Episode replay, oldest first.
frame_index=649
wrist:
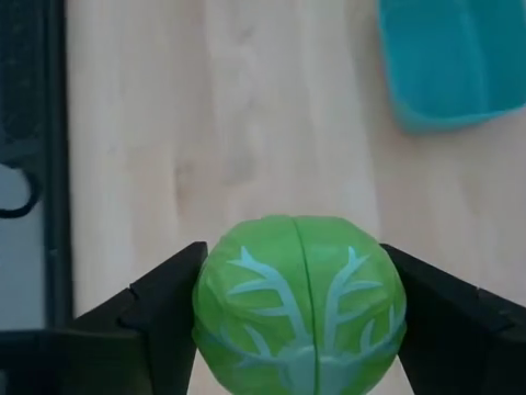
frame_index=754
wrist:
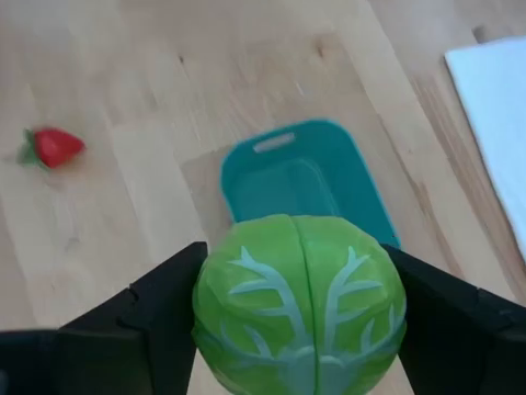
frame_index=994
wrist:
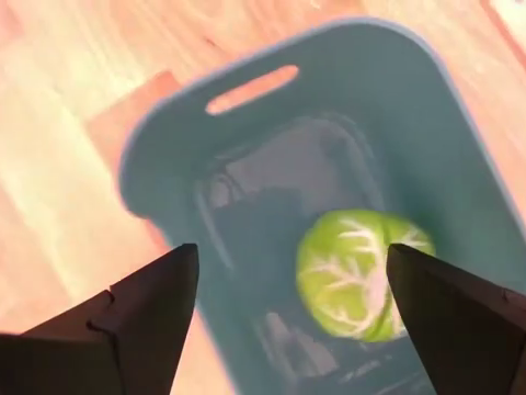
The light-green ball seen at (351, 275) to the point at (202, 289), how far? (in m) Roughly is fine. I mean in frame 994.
roughly 0.07 m
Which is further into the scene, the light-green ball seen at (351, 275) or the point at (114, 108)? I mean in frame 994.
the point at (114, 108)
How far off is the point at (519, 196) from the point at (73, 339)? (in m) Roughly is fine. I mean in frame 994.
roughly 0.18 m
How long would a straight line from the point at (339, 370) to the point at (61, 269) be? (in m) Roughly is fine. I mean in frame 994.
roughly 0.14 m
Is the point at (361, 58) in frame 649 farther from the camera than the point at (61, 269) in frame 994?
yes
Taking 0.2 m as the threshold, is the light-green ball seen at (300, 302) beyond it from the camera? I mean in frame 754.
no
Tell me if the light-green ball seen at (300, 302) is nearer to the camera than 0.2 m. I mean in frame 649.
yes
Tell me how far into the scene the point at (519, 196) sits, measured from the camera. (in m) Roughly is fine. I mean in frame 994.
roughly 0.16 m
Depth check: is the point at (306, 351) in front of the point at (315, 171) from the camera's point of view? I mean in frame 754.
yes
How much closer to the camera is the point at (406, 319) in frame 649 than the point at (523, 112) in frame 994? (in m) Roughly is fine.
0.08 m
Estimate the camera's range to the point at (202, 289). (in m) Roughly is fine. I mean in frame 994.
roughly 0.16 m
